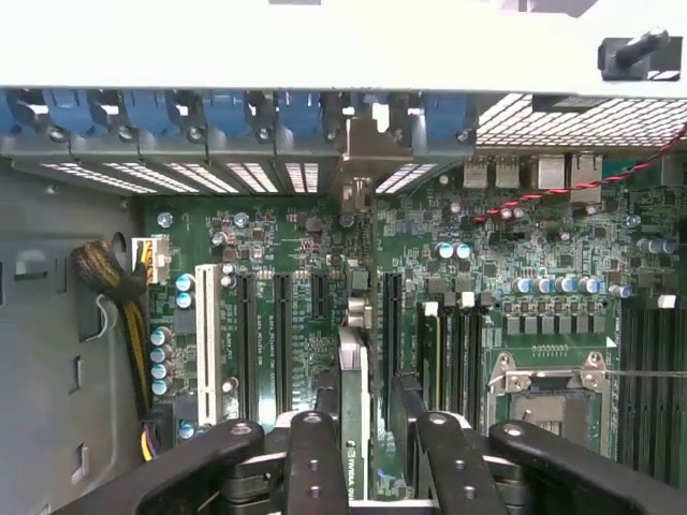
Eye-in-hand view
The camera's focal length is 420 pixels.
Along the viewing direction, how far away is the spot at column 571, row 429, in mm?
~250 millimeters
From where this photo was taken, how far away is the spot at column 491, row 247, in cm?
~24.4 centimeters
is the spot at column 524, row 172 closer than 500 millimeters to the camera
yes
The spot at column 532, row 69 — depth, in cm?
~9.1 centimeters
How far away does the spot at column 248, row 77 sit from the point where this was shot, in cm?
~8.7 centimeters
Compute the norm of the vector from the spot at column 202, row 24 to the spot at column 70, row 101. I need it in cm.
~5.1 centimeters
